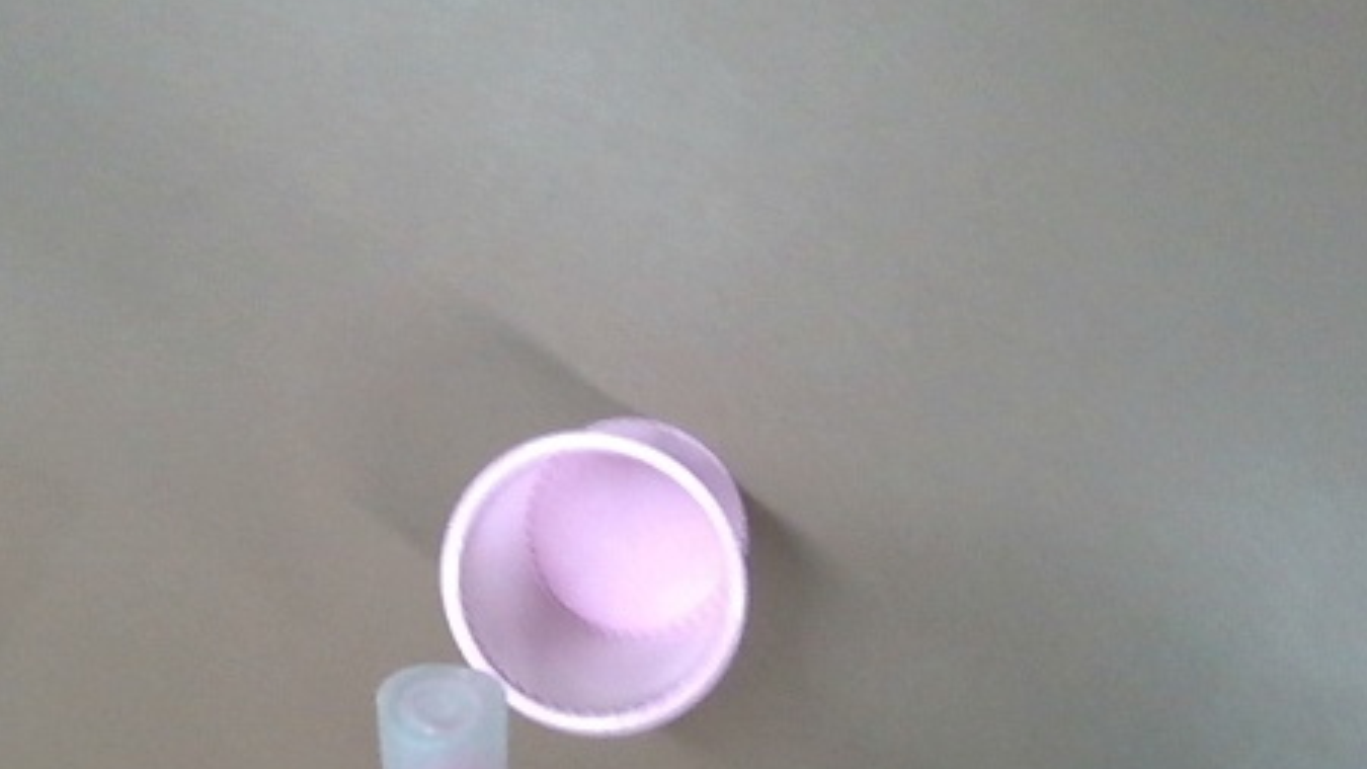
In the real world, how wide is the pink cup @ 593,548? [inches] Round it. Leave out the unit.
4
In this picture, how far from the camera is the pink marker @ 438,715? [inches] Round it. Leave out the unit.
5
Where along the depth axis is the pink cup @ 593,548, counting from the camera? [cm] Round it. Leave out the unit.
43
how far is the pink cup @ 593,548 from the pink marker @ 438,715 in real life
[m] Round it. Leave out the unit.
0.30
